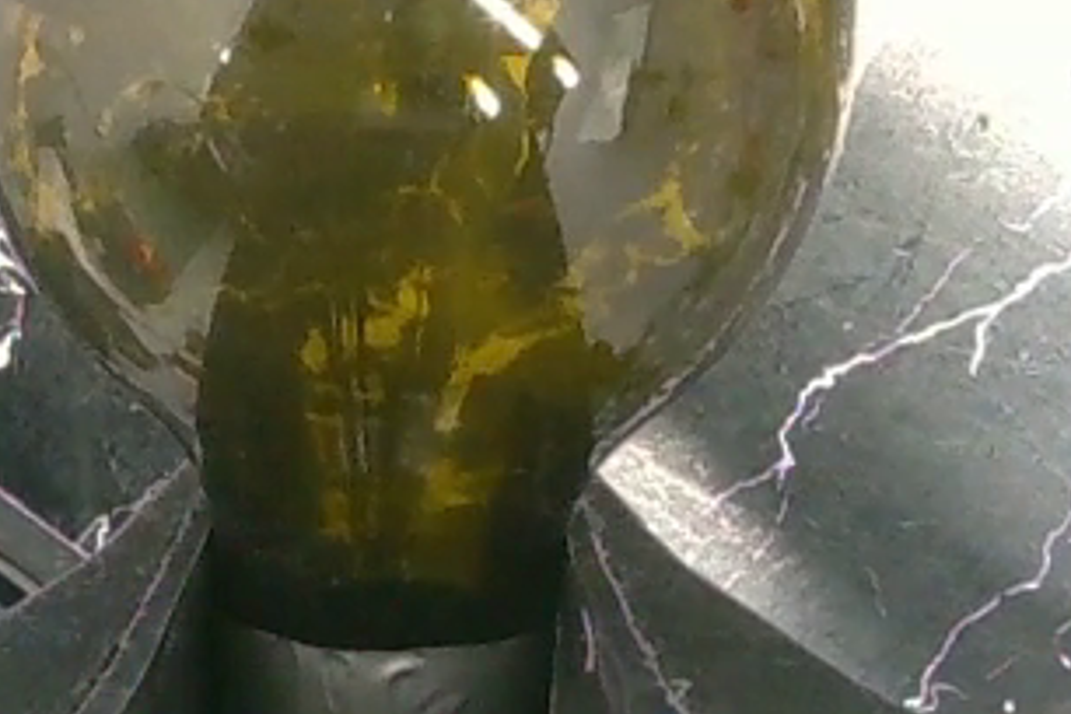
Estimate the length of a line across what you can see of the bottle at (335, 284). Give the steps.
Real size ≈ 5.8 cm
Opposite edges: (35, 277), (749, 295)
Size in pixels = √((749 − 35)² + (295 − 277)²) = 714 px
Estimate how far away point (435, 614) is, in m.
0.11
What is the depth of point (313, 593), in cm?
11.0
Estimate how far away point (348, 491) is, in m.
0.10
